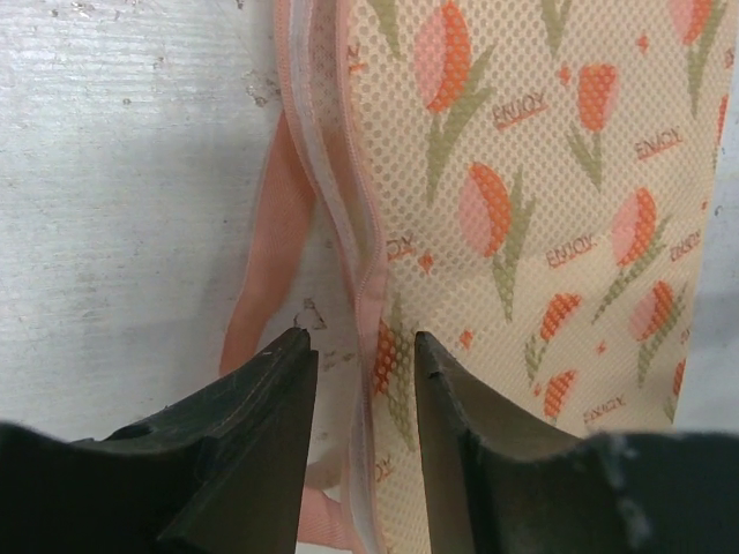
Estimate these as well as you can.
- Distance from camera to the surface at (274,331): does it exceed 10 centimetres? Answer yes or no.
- yes
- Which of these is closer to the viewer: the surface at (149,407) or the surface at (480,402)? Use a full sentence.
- For the surface at (149,407) versus the surface at (480,402), closer to the camera is the surface at (480,402).
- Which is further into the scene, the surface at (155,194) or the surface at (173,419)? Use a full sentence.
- Of the surface at (155,194) and the surface at (173,419), the camera is farther from the surface at (155,194).
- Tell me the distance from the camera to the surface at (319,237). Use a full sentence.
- The camera sees the surface at (319,237) at a depth of 17.9 centimetres.
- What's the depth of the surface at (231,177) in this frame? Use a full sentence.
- The distance from the camera to the surface at (231,177) comes out to 16.3 centimetres.
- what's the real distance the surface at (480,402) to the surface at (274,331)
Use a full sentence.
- From the surface at (480,402) to the surface at (274,331) it is 10.8 centimetres.
